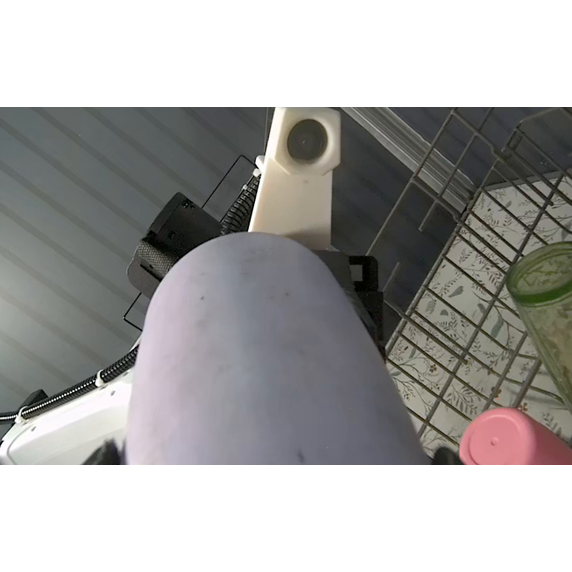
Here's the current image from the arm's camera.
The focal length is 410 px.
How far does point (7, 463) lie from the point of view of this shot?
38.0 centimetres

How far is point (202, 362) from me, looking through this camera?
9.2 centimetres

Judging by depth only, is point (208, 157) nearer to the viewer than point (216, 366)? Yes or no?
no

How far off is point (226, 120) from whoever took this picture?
78.6 centimetres

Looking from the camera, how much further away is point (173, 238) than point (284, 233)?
6.5 centimetres

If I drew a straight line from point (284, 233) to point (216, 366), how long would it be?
12.9 centimetres

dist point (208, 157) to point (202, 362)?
74.9 centimetres

